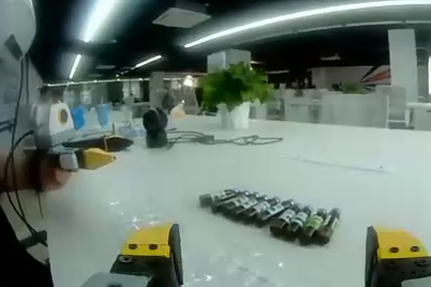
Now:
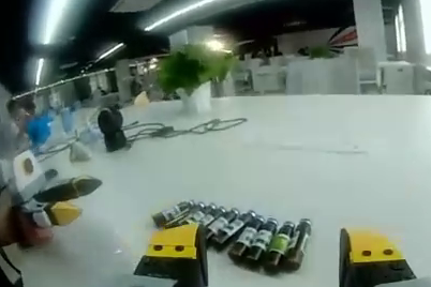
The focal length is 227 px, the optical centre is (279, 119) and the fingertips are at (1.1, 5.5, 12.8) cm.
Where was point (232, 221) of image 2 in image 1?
[274, 205]
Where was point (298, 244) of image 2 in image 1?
[329, 224]
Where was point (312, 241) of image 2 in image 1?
[340, 226]
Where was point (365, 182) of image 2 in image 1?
[388, 192]
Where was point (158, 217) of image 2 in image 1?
[205, 198]
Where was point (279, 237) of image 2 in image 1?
[314, 218]
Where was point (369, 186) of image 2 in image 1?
[391, 195]
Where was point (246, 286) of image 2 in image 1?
[283, 252]
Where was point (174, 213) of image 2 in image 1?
[220, 196]
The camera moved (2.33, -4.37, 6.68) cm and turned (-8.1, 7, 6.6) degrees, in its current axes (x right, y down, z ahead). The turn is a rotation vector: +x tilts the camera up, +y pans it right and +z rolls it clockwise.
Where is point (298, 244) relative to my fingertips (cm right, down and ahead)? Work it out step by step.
Same point in image 1: (329, 224)
Lens distortion: too large to triangulate
Depth ~ 20.7 cm
Right of the camera ~ 1.9 cm
Down from the camera ~ 12.8 cm
Offset = (right, down, depth) - fingertips = (1.9, 12.8, 20.7) - (1.1, 5.5, 12.8) = (0.8, 7.3, 7.9) cm
Between the fingers? no
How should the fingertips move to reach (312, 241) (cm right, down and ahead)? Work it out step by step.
Same point in image 1: (340, 226)
Lens distortion: large, but it mostly cancels out here
Corrected for the turn = (340, 226) rotated by (8.1, -7, -6.6) degrees = (318, 181)
Disparity in y = 181 - 241 = -60 px
Pixels from centre = 181 - 119 = 62 px
Depth = (focal length * move down - pixels from centre * move ahead) / disparity = (227 * (-4.37) - 62 * 6.68) / (-60) = (-991.99 - 414.16) / (-60) = -1406.15 / (-60) = 23.4 cm
Right of the camera ~ 3.8 cm
Down from the camera ~ 14.1 cm
Offset = (right, down, depth) - fingertips = (3.8, 14.1, 23.4) - (1.1, 5.5, 12.8) = (2.7, 8.6, 10.6) cm
Between the fingers? no
